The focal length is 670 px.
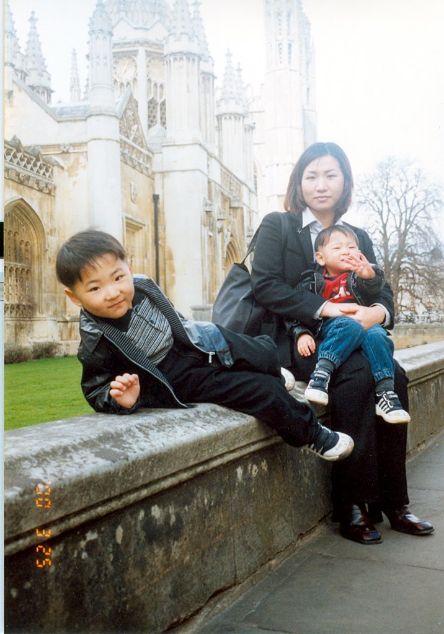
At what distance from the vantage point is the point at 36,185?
2.42m

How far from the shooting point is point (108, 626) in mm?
1445

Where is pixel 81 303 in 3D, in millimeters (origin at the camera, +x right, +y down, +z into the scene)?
(-415, -41, 1966)

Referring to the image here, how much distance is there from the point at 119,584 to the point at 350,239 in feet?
5.99

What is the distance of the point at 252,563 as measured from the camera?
6.75 feet

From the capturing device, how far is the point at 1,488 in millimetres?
1252

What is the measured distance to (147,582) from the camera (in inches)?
62.3

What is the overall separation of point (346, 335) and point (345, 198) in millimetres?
766

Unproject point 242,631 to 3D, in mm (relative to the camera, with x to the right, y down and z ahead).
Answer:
(53, 810, 1714)

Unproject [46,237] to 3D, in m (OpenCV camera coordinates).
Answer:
(-0.58, -0.26, 2.19)

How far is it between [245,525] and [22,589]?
922mm

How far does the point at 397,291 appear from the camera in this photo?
347 centimetres

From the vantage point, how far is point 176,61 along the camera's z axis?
123 inches

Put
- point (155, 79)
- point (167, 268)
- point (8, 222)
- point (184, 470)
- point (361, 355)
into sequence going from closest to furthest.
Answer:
point (184, 470), point (8, 222), point (361, 355), point (167, 268), point (155, 79)

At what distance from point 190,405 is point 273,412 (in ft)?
0.88

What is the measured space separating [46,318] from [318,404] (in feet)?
3.58

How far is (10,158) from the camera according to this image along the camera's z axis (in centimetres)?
210

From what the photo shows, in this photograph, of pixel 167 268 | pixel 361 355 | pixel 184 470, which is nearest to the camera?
pixel 184 470

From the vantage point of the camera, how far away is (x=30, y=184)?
7.66 feet

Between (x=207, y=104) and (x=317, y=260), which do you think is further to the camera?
(x=207, y=104)

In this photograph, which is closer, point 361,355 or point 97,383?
point 97,383

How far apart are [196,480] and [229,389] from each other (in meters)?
0.38

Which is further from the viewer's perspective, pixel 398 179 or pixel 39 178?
pixel 398 179
